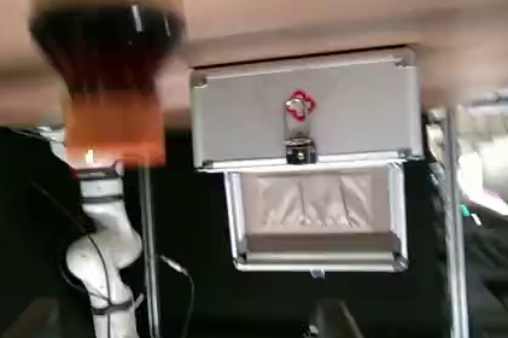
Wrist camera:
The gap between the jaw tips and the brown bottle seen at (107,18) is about 9.6 centimetres.
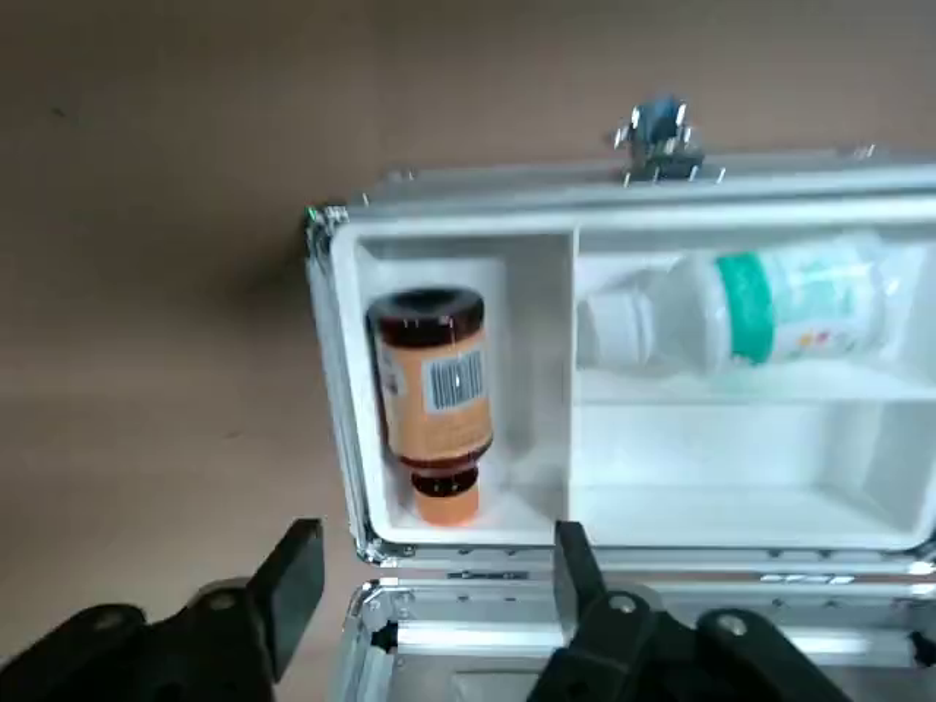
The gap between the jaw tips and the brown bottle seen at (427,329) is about 8.1 centimetres.
